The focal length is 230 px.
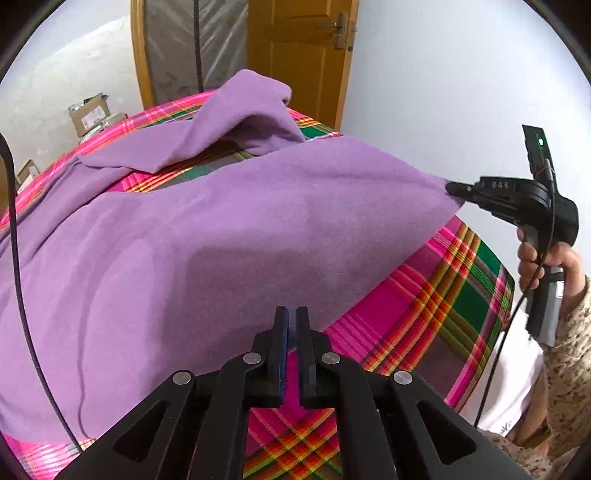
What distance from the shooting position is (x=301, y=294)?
0.475ft

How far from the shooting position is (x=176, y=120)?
0.34 meters

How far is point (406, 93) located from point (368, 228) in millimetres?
1077

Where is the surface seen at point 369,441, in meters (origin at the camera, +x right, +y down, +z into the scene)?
(0.019, 0.046, 0.040)

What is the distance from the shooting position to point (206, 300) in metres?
0.14

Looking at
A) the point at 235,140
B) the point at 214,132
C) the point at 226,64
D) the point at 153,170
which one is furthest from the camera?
the point at 226,64

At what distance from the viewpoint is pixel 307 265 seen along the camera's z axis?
0.16m

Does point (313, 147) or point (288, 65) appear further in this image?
point (288, 65)

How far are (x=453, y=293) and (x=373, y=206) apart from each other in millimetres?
105

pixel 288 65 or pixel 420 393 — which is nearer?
pixel 420 393

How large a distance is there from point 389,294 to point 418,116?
1086mm

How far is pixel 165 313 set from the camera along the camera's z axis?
12.9cm

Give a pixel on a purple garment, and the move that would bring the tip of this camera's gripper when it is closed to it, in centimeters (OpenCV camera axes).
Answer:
(222, 228), offset (-5.6, -5.5, 4.0)

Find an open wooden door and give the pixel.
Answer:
(298, 55)

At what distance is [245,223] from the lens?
6.86 inches

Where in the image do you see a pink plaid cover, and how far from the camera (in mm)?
(435,295), 154 mm

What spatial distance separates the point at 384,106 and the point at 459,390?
4.079 ft

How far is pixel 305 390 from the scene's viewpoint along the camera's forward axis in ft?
0.21

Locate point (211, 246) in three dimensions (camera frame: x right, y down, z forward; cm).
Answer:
(-6.1, -0.5, 15.9)

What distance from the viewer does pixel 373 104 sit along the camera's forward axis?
986mm
